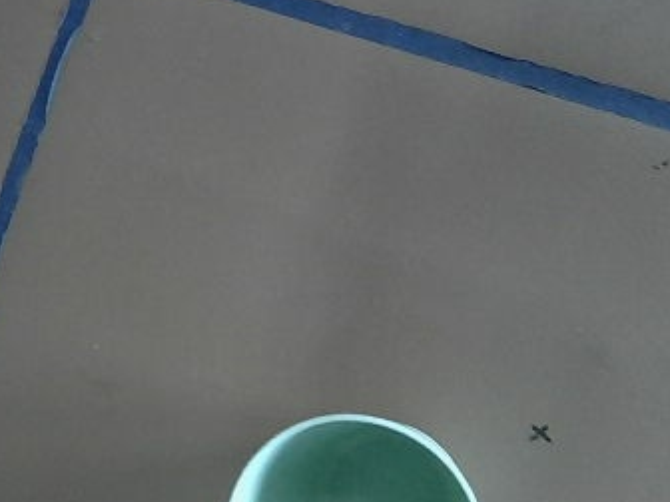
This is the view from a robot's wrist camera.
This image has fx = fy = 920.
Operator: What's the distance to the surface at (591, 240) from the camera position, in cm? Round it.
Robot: 34
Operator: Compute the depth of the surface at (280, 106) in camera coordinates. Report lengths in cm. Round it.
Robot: 37
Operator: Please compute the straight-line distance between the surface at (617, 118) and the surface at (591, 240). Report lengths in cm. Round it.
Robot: 5
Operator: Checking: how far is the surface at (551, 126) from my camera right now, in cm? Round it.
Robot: 35
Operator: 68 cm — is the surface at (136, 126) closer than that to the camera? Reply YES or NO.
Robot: YES
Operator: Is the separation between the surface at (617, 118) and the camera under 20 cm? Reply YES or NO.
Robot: NO
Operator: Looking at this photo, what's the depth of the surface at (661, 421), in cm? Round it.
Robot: 33
